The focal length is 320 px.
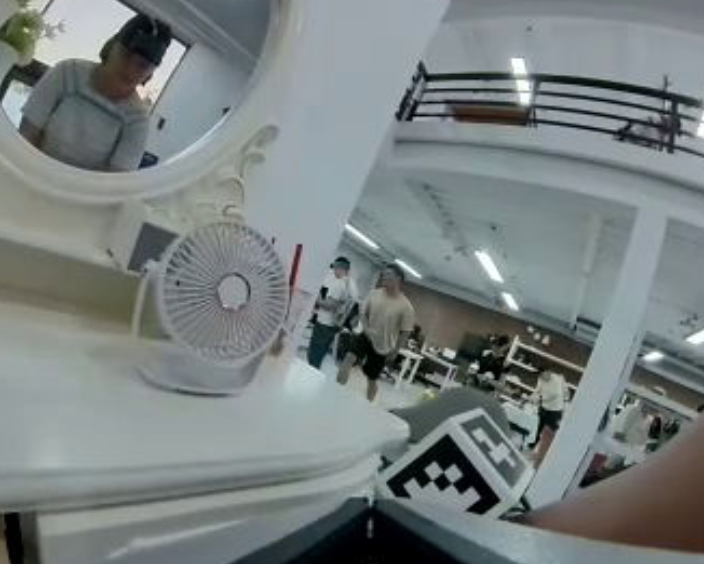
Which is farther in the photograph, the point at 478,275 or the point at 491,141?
the point at 478,275

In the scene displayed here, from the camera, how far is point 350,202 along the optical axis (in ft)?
2.945

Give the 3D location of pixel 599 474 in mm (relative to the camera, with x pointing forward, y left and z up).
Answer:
(1752, -1834, -1353)

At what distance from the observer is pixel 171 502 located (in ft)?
0.625

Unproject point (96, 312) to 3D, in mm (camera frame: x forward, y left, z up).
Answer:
(401, 363, -30)

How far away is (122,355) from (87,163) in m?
0.324

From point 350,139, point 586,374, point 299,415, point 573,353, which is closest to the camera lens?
point 299,415

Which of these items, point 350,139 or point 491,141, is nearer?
point 350,139

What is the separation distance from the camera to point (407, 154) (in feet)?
11.105

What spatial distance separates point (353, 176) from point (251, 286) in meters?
0.604

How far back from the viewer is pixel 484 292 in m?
4.685

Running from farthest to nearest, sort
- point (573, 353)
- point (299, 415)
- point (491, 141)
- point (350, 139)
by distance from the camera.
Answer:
point (573, 353), point (491, 141), point (350, 139), point (299, 415)

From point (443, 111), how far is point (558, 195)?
1.653m

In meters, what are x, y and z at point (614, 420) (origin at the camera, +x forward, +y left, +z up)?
(1.749, -1.850, -0.905)

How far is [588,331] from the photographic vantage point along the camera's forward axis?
406.7cm

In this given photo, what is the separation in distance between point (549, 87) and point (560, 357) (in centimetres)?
354.4

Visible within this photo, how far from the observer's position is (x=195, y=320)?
30.1 cm

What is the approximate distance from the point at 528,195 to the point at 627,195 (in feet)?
3.068

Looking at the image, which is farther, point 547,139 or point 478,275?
point 478,275

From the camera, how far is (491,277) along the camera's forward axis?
439.0 cm

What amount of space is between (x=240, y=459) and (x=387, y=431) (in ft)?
0.853

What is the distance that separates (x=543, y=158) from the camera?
8.162 ft

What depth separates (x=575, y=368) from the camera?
4.007 metres
